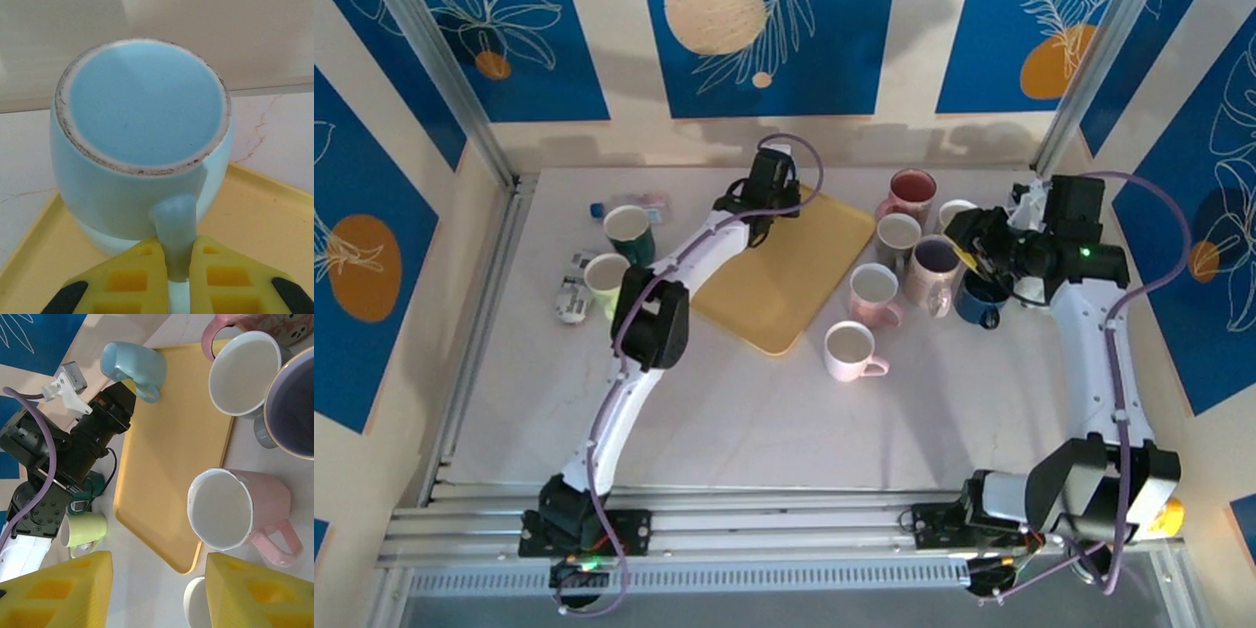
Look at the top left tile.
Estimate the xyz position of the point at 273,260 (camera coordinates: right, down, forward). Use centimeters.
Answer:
(7.5, 6.6, 16.0)

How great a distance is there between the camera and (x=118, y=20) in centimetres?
17.5

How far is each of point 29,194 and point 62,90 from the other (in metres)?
0.115

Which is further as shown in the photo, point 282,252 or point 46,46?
point 46,46

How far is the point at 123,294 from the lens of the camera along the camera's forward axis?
0.059 meters

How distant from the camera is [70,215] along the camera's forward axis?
6.57 inches

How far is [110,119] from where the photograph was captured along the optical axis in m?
0.082

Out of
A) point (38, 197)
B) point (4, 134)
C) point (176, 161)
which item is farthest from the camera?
point (4, 134)

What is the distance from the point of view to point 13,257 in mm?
148

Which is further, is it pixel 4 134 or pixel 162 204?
pixel 4 134

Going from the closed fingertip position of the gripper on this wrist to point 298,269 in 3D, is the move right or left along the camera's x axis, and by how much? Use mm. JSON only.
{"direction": "right", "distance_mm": 82}

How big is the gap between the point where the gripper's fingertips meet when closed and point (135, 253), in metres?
0.021

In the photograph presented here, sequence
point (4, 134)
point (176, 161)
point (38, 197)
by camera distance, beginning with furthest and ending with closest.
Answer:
1. point (4, 134)
2. point (38, 197)
3. point (176, 161)

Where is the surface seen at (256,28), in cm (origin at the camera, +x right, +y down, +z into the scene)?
(7.9, -10.2, 19.8)

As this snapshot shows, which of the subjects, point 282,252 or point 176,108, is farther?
point 282,252

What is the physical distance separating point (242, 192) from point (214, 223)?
0.031 meters

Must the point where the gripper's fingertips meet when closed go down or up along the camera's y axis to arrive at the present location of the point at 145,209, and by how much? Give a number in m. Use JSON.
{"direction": "up", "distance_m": 0.017}

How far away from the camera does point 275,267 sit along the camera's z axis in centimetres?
15.8

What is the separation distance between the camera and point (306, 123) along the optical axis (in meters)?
0.218

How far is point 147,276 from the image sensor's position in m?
0.068

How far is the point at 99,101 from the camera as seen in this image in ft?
0.276

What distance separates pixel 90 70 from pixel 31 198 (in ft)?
0.391

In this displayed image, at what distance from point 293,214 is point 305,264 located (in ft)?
0.108

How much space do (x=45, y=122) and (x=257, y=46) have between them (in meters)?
0.186

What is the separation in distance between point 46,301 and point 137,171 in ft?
0.383

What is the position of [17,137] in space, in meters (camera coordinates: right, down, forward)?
(-0.102, -0.014, 0.197)

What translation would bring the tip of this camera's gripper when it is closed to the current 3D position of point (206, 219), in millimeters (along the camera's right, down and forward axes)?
(25, 7, 77)
